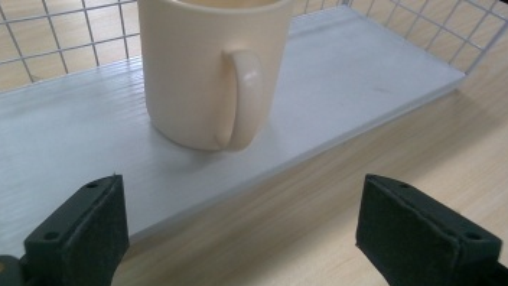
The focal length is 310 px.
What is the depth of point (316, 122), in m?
0.23
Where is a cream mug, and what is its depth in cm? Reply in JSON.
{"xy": [211, 39], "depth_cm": 13.9}
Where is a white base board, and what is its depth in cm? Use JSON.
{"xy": [61, 133], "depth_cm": 20.4}
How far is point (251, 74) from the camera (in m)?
0.13
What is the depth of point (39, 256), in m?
0.06
